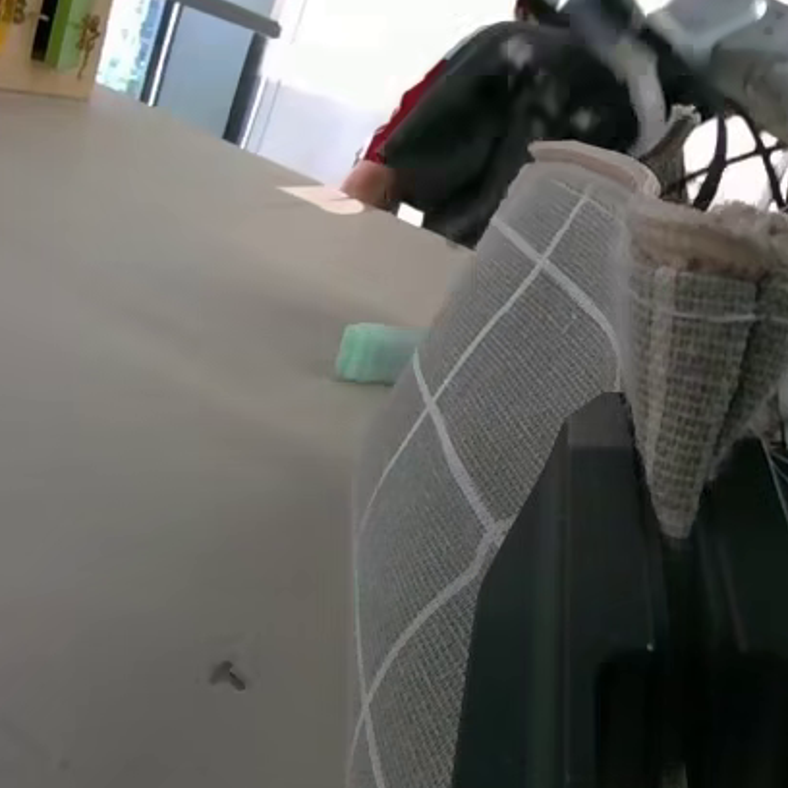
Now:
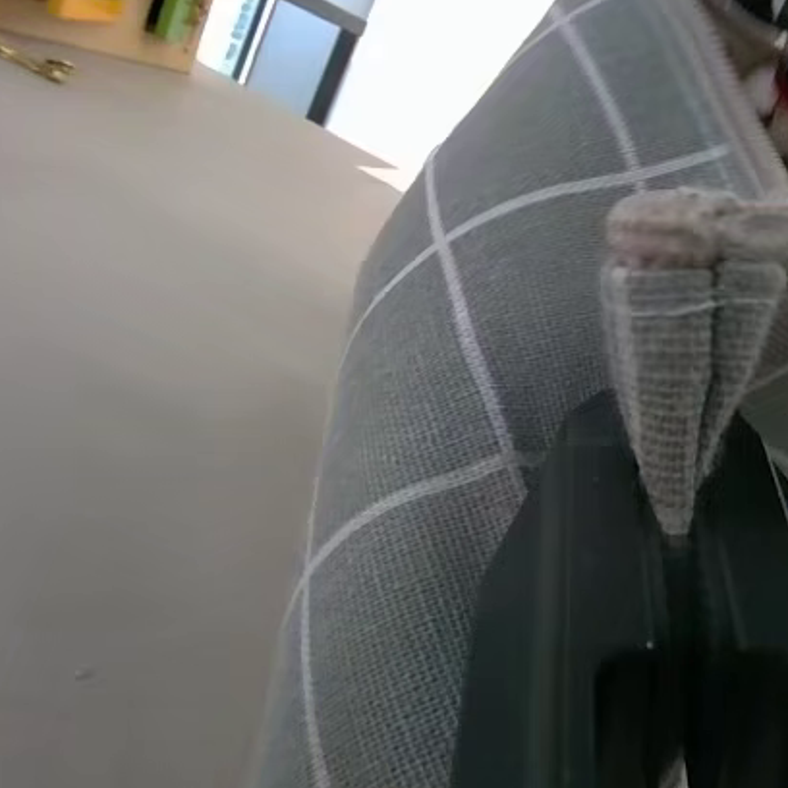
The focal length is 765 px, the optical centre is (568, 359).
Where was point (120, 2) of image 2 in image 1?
[1, 32]
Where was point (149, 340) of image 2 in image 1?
[48, 421]
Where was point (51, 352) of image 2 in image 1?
out of view
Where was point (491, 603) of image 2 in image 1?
on the gripper
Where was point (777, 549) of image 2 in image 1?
on the gripper
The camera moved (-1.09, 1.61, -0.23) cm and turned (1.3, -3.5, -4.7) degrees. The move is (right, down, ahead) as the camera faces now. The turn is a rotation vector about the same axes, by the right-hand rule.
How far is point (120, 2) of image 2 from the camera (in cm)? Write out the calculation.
Match in image 1: (1, 32)
Lens distortion: too large to triangulate
Estimated depth ≈ 54.4 cm
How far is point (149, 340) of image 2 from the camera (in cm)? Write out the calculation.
Match in image 1: (48, 421)
Lens distortion: too large to triangulate
Estimated depth ≈ 22.2 cm
